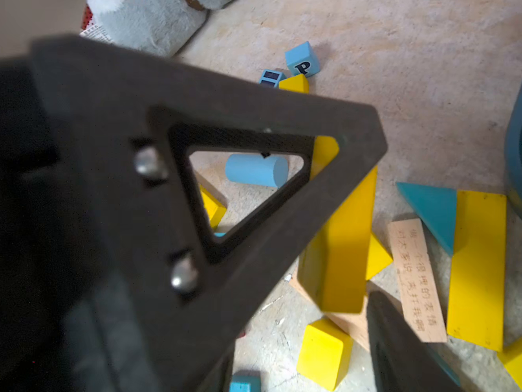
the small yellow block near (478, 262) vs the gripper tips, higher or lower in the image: higher
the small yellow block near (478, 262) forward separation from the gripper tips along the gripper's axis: 7 cm
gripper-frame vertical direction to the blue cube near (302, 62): up
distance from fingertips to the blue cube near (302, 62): 24 cm
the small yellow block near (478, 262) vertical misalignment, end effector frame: 4 cm down
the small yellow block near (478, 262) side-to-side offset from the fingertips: 12 cm right
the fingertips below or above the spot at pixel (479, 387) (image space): above
